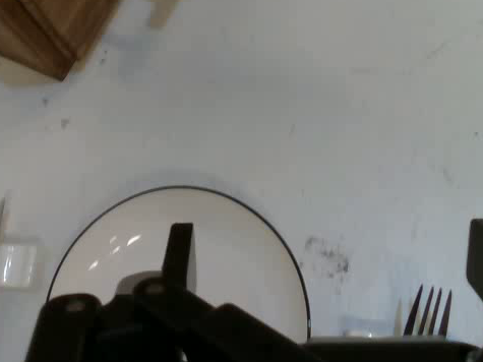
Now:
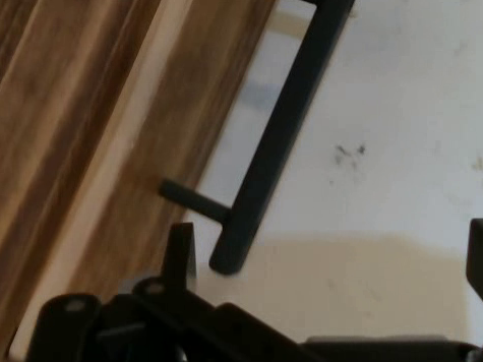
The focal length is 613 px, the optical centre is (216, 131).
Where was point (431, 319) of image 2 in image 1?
[286, 46]
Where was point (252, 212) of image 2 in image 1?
out of view
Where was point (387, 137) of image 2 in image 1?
out of view
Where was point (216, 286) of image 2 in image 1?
[142, 36]
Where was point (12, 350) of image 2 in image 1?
out of view
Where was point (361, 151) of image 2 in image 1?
out of view
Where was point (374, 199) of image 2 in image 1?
out of view
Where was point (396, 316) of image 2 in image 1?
[264, 46]
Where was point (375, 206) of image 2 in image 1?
out of view
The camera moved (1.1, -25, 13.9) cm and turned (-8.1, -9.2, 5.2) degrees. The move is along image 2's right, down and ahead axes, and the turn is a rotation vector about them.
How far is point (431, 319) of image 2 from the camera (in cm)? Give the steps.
Same point in image 1: (286, 46)
Lens distortion: small
Corrected for the turn = (286, 46) rotated by (8.1, 9.2, -5.2) degrees = (380, -60)
Parallax in y = -60 - 319 = -379 px
Pixels from centre = -60 - 131 = -191 px
Depth = (focal length × move down - pixels from centre × move ahead) / parallax = (613 × (-25) - (-191) × 13.9) / (-379) = (-15325 - (-2654.9)) / (-379) = -12670.1 / (-379) = 33.4 cm
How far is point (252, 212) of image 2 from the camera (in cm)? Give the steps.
Same point in image 1: out of view, so can't triangulate
Depth ≈ 30.7 cm
